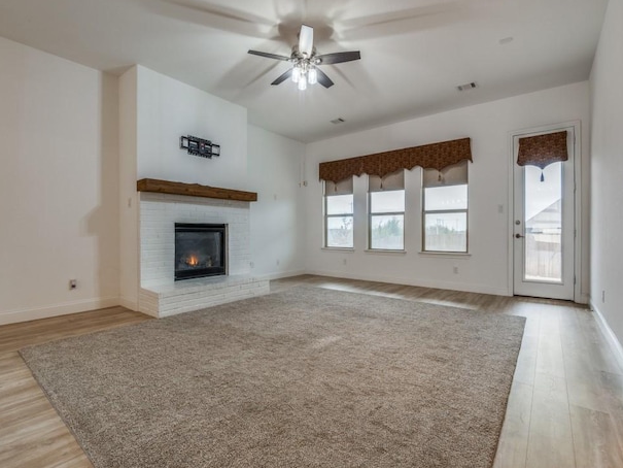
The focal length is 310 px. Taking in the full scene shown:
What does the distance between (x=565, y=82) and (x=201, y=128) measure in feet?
17.0

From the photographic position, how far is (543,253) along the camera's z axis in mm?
4660

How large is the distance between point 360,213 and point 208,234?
3144 mm

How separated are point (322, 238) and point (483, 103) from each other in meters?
3.83

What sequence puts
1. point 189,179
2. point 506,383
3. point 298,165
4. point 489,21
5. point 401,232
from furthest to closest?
point 298,165, point 401,232, point 189,179, point 489,21, point 506,383

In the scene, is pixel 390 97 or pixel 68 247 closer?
pixel 68 247

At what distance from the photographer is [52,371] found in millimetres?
2150

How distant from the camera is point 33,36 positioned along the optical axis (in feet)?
10.8

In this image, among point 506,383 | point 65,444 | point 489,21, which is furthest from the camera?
point 489,21

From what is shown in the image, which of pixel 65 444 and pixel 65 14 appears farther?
pixel 65 14

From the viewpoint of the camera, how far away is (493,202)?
197 inches

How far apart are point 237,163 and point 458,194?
3773 mm

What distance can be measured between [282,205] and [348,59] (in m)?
3.82

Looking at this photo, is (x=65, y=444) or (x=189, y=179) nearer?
(x=65, y=444)

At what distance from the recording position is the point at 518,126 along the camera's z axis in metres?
4.83

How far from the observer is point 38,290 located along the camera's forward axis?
352cm

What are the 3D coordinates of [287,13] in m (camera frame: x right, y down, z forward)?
(-0.23, -2.07, 2.98)

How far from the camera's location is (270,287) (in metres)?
5.49

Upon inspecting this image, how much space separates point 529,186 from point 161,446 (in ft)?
17.8

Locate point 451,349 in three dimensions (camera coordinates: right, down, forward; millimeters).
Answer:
(1150, 953, 2599)

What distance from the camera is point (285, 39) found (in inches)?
134

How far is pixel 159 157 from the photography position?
4181 millimetres

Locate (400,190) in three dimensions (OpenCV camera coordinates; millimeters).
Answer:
(1673, -829, 5996)
